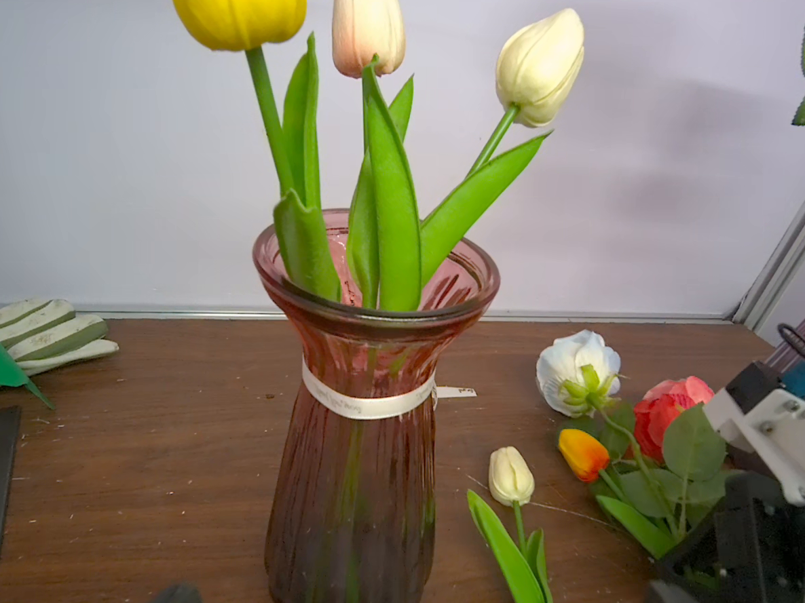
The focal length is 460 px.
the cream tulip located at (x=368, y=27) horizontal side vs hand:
left
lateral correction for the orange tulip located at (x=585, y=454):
right
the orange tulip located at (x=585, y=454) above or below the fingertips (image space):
above
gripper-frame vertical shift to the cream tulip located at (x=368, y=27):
up by 10.9 cm
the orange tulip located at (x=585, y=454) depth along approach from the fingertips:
24.6 cm
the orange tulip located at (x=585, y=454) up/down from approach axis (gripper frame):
down by 17.8 cm
